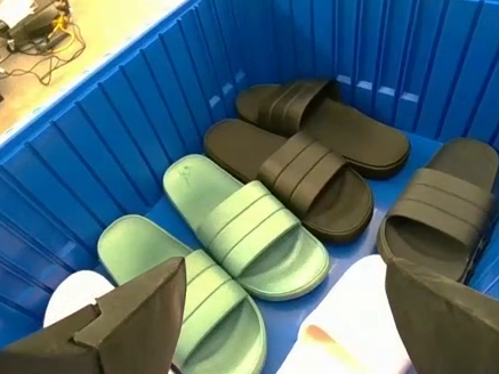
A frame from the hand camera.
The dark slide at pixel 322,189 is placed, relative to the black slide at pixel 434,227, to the left in this shot.
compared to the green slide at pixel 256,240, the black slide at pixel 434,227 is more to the right in this shot.
